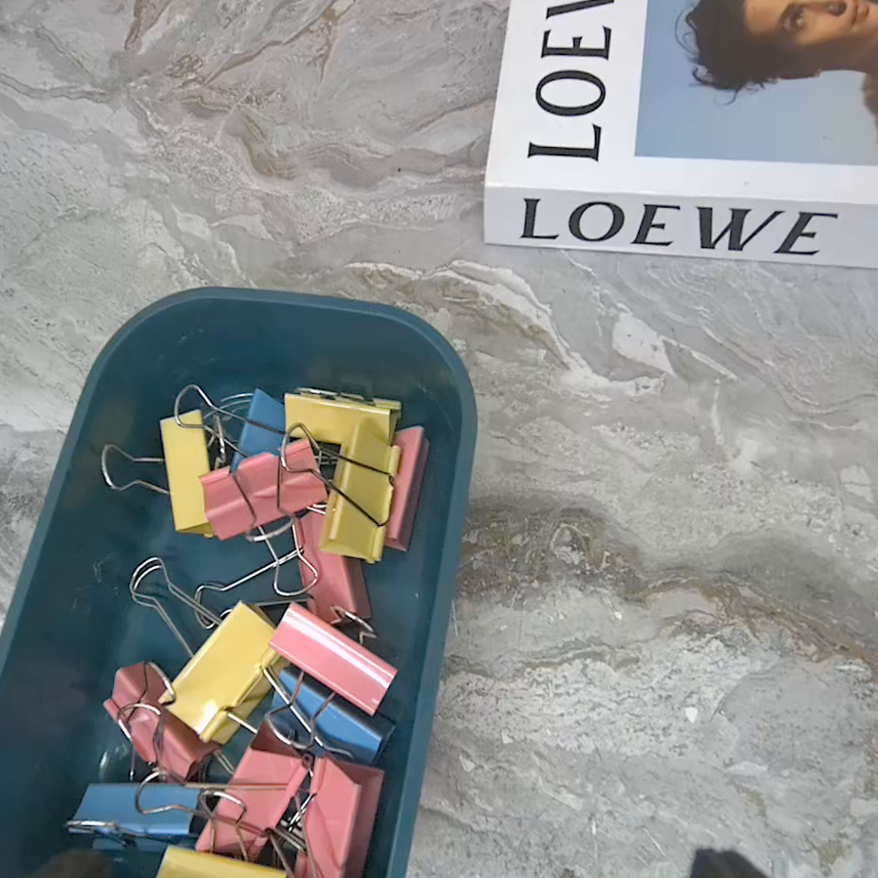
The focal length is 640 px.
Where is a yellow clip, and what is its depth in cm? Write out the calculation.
Location: (221, 685)
Edge pixels: (200, 649), (260, 699)
Span in pixels = √((260 - 200)² + (699 - 649)²) = 78 px
Real span ≈ 3.2 cm
Depth = focal length · real span / span in pixels = 640 · 3.2 / 78 = 26.3 cm
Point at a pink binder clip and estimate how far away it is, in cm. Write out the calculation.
Location: (309, 642)
Edge pixels: (280, 623), (386, 693)
Span in pixels = √((386 - 280)² + (693 - 623)²) = 127 px
Real span ≈ 5.0 cm
Depth = focal length · real span / span in pixels = 640 · 5.0 / 127 = 25.2 cm
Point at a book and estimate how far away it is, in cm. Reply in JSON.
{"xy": [829, 112], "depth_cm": 28.6}
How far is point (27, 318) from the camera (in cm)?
36.7
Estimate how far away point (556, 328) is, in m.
0.32
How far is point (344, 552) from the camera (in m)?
0.28
